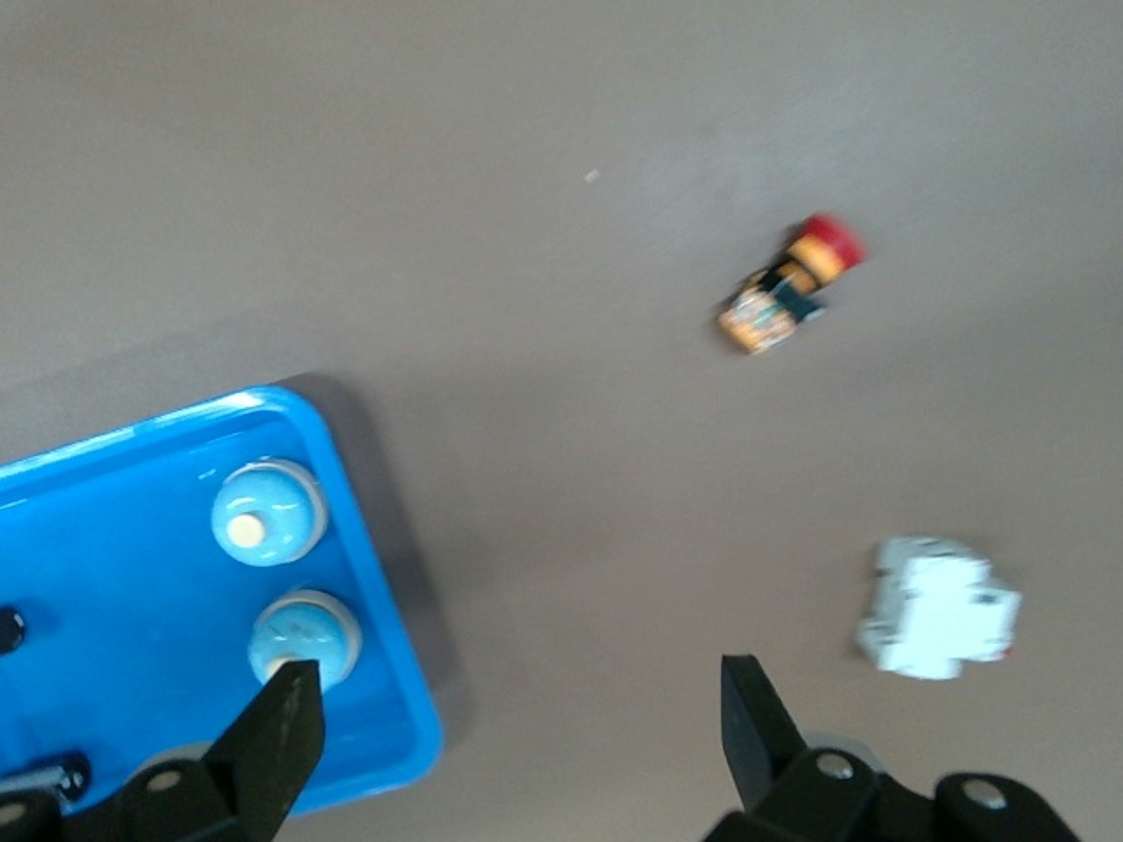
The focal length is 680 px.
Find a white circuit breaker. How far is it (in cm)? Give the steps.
Location: (939, 609)
Edges: (924, 679), (958, 543)
Apparent span = √((958 − 924)² + (679 − 543)²) = 140 px
Real span ≈ 8.4 cm
Depth = focal length × real span ÷ apparent span = 680 × 8.4 ÷ 140 = 40.8 cm
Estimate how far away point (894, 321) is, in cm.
39.5
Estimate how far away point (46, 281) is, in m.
0.391
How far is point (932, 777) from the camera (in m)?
0.456
